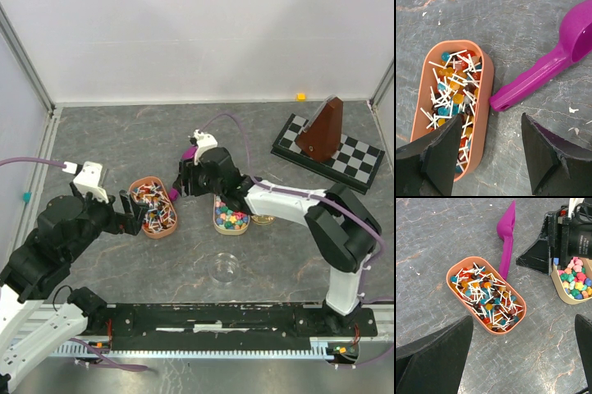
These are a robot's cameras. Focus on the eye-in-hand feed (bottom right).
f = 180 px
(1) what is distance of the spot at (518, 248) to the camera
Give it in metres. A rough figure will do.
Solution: 0.48m
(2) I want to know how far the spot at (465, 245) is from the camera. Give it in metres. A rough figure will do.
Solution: 0.48m
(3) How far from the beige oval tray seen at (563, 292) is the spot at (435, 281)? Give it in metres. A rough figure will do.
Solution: 0.30m
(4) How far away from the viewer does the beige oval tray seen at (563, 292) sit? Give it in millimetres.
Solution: 408mm
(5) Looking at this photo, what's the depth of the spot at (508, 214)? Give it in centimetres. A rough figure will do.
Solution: 45cm
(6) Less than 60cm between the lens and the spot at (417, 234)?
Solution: yes
